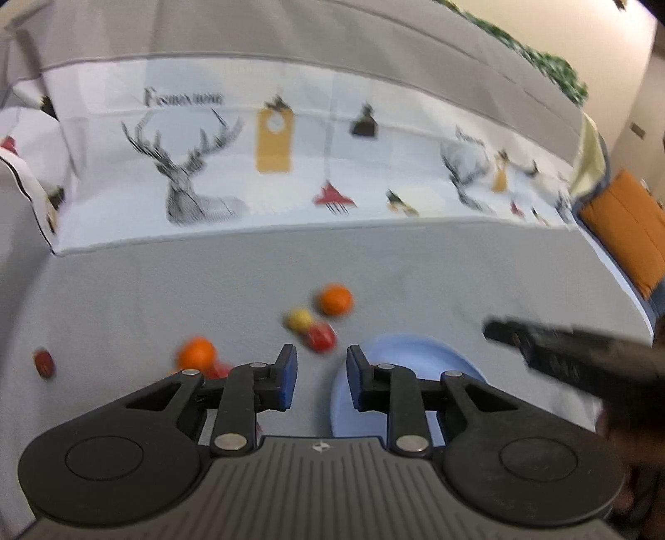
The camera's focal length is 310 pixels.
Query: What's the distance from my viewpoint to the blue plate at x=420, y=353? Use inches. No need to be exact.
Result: 13 in.
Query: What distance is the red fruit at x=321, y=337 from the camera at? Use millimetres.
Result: 319 mm.
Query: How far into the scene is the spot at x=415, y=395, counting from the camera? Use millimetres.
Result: 82 mm.
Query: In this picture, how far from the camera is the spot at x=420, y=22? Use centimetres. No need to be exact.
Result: 43 cm.
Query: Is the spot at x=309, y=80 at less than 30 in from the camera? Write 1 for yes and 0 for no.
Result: 1
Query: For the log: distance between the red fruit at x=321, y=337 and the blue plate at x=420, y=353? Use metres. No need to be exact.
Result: 0.12 m.
